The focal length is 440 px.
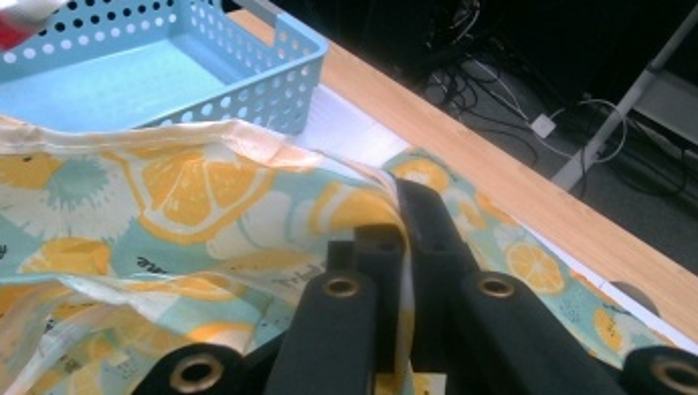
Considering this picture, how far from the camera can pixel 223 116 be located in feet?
1.01

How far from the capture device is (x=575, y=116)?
5.337ft

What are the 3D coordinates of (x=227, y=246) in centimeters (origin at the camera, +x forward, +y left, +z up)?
(13.6, 3.7, -1.5)

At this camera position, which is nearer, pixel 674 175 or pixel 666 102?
pixel 666 102

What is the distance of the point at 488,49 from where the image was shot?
1966 mm

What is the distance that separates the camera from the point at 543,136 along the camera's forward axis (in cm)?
164.6

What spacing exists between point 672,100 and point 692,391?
5.495 feet

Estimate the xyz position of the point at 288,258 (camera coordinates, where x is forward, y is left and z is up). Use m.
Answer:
(0.131, 0.018, -0.018)

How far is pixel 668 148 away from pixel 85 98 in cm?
202.6

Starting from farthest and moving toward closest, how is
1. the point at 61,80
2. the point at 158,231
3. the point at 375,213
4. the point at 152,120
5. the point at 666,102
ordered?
1. the point at 666,102
2. the point at 61,80
3. the point at 152,120
4. the point at 158,231
5. the point at 375,213

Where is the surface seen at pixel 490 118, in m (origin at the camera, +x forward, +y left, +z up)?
(1.673, -0.541, 0.301)

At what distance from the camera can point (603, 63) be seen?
58.35 inches

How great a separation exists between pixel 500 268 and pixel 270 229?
23.8 cm

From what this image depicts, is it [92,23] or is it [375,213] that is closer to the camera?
[375,213]

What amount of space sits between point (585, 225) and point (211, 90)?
37.5 centimetres

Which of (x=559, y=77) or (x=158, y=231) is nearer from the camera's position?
(x=158, y=231)

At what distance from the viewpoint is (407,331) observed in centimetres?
8.2

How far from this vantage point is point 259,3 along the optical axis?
381mm

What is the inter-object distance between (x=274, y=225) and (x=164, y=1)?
40.6 cm

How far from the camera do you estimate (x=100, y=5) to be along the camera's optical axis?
15.72 inches

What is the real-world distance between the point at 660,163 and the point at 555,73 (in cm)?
53.5

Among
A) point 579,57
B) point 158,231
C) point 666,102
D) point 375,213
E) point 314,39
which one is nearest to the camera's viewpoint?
point 375,213

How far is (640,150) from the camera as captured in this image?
1.70m
